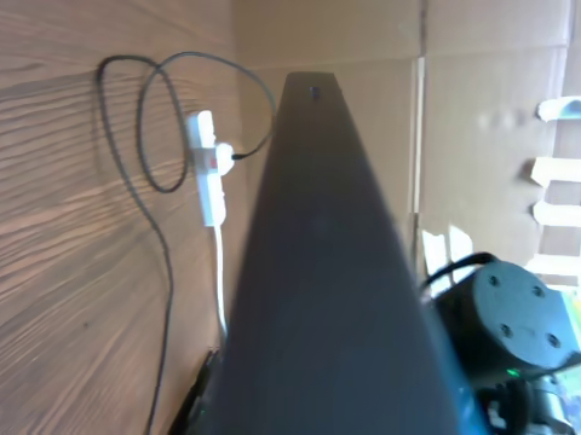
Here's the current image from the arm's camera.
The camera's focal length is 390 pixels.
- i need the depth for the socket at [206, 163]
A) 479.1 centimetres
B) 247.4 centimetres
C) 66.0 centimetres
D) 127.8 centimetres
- C
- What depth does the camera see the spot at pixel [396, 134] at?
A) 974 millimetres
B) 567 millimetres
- A
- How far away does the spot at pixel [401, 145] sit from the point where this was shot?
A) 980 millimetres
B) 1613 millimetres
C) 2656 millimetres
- A
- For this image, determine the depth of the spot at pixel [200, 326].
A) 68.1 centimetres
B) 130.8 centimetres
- A
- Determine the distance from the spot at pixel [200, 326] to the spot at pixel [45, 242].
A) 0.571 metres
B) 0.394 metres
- B
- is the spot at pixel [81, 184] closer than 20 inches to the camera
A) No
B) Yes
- B
